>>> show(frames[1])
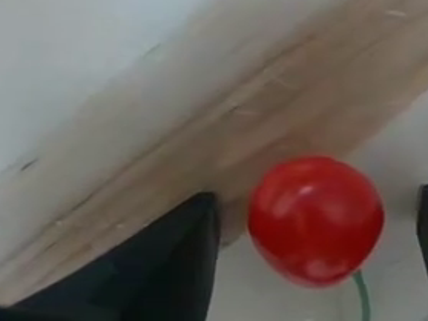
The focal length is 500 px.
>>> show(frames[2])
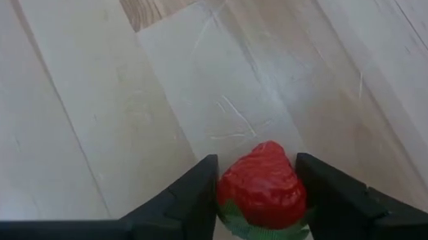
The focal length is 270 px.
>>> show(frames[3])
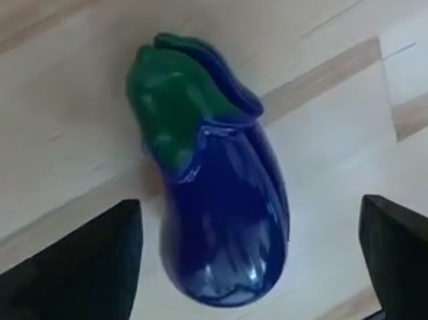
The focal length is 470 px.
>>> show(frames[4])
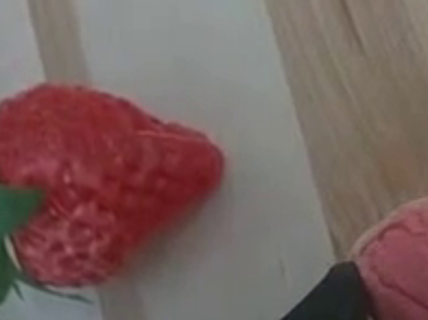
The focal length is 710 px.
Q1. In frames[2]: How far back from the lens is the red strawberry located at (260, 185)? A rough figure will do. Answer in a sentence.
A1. I'd estimate 8 cm.

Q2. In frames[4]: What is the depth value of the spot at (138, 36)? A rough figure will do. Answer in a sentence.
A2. I'd estimate 13 cm.

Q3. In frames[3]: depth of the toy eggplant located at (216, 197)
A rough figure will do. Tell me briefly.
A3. Estimated at 11 cm.

